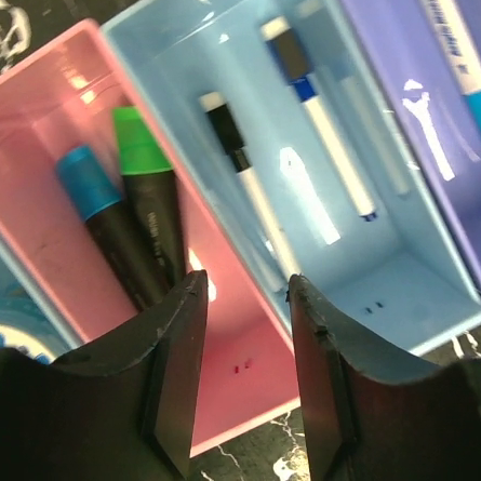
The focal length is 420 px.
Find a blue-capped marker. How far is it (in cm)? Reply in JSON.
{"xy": [93, 202], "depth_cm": 20.6}
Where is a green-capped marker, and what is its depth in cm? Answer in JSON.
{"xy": [147, 184], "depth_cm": 20.8}
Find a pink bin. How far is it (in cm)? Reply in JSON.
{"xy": [4, 141], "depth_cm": 18.4}
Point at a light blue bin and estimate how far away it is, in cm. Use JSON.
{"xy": [177, 27], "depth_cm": 18.5}
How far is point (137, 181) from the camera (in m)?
0.208
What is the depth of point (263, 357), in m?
0.216
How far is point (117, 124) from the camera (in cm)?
20.4
